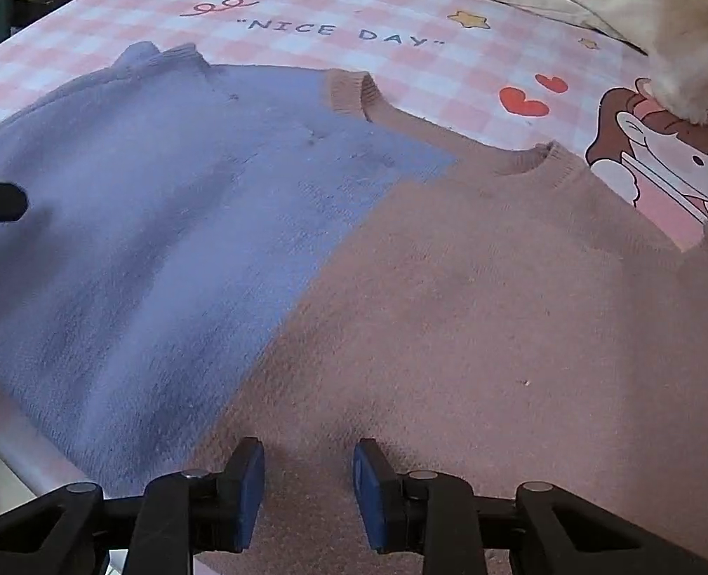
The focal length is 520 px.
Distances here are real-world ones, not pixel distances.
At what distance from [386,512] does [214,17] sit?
0.393 m

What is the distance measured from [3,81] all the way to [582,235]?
1.337 ft

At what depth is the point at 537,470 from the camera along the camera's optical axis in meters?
0.143

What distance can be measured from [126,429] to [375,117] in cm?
20.7

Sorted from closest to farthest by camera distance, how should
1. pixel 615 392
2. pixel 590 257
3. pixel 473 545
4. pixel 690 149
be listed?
pixel 473 545
pixel 615 392
pixel 590 257
pixel 690 149

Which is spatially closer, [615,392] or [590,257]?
[615,392]

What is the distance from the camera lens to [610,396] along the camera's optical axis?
0.158 meters

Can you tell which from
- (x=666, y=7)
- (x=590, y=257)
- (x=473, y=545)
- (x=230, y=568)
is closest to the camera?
(x=473, y=545)

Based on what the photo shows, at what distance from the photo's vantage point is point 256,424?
14.2cm

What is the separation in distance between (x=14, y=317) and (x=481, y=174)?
21.8 centimetres

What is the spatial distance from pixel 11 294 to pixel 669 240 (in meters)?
0.311

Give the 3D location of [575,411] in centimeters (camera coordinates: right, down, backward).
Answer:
(7.2, 3.8, -15.4)

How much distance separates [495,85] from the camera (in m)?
0.323

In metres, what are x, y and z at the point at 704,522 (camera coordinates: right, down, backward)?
(0.118, 0.073, -0.131)

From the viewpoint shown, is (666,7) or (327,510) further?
(666,7)

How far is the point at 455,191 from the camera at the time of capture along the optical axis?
234 mm

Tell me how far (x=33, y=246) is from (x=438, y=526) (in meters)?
0.191

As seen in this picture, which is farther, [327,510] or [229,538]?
[327,510]

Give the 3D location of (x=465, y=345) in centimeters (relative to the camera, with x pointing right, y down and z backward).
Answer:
(3.6, 1.8, -16.6)

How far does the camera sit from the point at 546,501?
82 mm

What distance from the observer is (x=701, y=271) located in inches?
8.58

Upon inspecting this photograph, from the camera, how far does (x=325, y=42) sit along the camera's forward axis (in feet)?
1.121

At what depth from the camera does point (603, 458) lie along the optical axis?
5.74 inches
